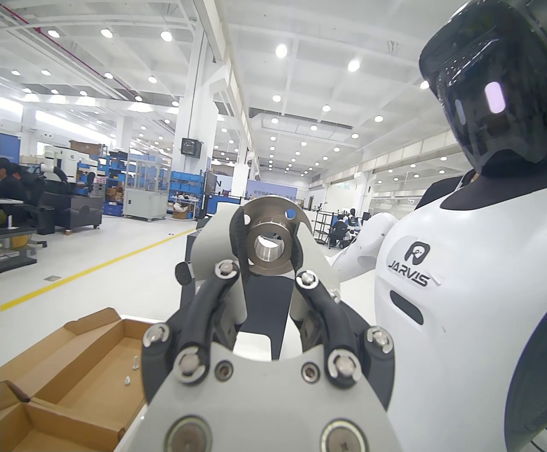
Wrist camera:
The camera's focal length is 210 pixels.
proximity winner the surface at (x=158, y=117) vs the surface at (x=411, y=71): the surface at (x=411, y=71)
nearest pick (the surface at (x=154, y=142), the surface at (x=82, y=26)): the surface at (x=82, y=26)
further back: the surface at (x=395, y=122) or the surface at (x=344, y=176): the surface at (x=344, y=176)
the surface at (x=319, y=218) distance to camera: 24.9 feet
